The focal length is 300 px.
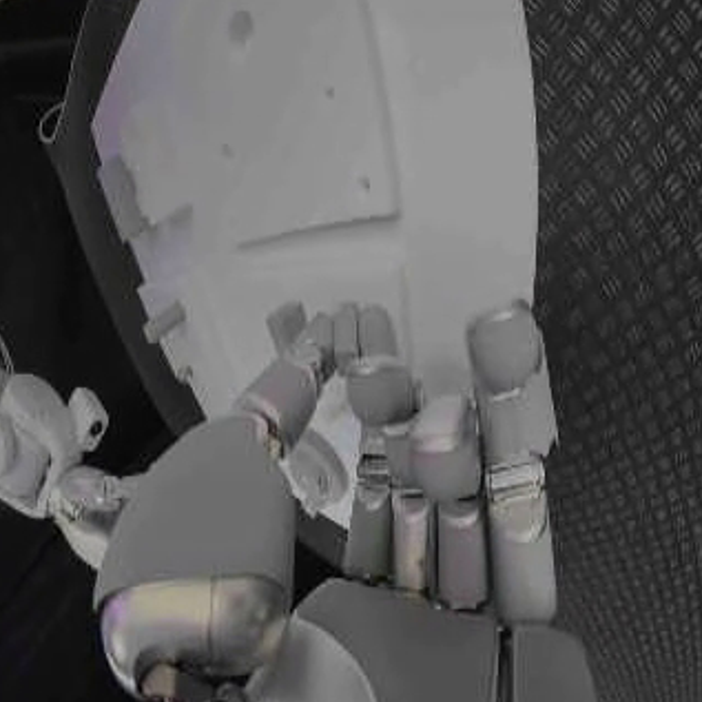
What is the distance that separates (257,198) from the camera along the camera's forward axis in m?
0.14

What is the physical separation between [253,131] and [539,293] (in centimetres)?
13.2

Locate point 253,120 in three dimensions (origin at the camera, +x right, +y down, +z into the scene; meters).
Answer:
(-0.043, -0.086, 0.122)

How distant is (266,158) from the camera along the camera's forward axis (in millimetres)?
127

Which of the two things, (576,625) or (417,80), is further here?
(576,625)

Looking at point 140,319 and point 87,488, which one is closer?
point 87,488

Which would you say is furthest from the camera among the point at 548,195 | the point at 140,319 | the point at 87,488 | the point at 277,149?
the point at 140,319

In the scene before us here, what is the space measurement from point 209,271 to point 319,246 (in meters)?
0.11

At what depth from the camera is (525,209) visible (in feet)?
0.28

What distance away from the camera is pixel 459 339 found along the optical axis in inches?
4.76

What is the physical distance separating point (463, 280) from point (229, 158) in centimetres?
12.4

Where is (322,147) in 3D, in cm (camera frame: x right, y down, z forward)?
(-1.1, -6.5, 11.0)

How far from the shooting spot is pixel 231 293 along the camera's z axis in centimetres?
20.4

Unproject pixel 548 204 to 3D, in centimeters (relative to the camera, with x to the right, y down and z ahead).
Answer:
(6.5, -4.1, 8.6)

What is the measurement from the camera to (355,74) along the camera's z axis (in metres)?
0.09

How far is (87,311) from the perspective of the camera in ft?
2.48

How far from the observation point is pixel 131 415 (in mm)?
1013

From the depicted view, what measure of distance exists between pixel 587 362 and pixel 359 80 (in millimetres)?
115

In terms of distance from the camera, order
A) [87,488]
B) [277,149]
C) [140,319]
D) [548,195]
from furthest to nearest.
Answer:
[140,319] > [87,488] > [277,149] > [548,195]

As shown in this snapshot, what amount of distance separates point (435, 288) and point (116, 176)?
253 mm

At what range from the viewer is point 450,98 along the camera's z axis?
3.36 inches

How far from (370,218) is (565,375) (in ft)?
0.30

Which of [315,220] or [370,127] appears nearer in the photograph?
[370,127]
